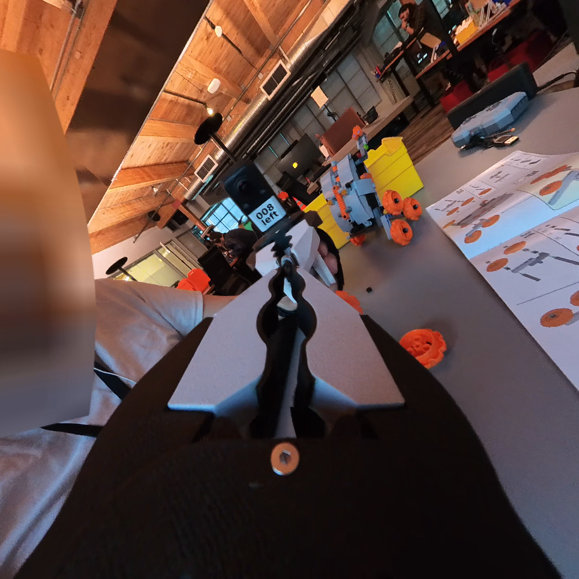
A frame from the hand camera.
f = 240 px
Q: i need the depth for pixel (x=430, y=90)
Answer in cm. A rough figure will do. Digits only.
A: 459
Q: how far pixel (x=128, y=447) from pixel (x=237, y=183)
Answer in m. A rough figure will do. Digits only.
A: 0.26
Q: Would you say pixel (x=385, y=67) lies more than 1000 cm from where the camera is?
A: no
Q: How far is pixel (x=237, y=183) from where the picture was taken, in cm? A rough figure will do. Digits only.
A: 27
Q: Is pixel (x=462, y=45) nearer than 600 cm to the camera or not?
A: yes
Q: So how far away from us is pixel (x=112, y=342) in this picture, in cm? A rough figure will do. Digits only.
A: 36
